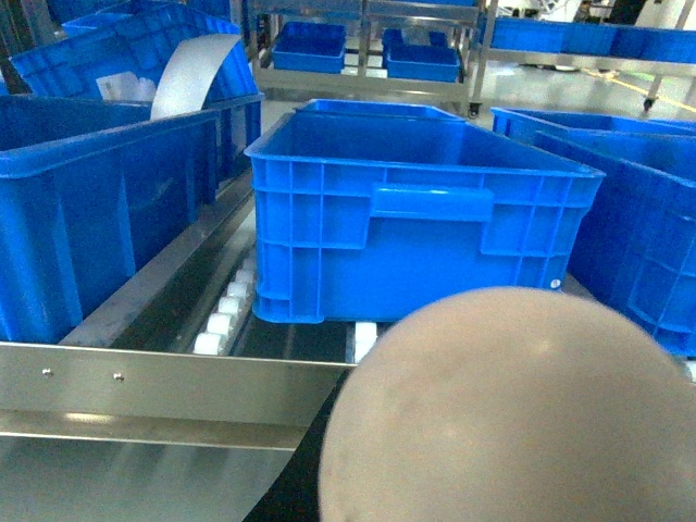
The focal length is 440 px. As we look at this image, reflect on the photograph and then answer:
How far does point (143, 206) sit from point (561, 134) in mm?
660

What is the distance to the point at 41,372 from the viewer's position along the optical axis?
35.9cm

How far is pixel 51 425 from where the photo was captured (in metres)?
0.392

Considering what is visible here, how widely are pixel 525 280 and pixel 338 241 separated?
7.31 inches

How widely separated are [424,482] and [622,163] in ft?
1.691

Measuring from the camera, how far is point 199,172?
658 mm

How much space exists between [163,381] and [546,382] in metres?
0.357

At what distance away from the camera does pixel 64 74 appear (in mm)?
761

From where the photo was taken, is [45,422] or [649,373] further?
[45,422]

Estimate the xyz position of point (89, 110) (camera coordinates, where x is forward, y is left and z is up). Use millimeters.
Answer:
(730, 450, 269)

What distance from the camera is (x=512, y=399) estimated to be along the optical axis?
0.071m

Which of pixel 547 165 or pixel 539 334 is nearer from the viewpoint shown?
pixel 539 334

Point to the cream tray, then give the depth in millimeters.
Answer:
(511,413), 69 millimeters

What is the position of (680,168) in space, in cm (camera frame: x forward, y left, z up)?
(75.0, -55.2, 17.7)

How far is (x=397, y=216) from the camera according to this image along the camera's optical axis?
0.378 meters

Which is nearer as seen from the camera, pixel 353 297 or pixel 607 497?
pixel 607 497

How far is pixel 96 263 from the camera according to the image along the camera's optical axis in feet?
1.319

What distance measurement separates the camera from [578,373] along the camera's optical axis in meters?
0.073
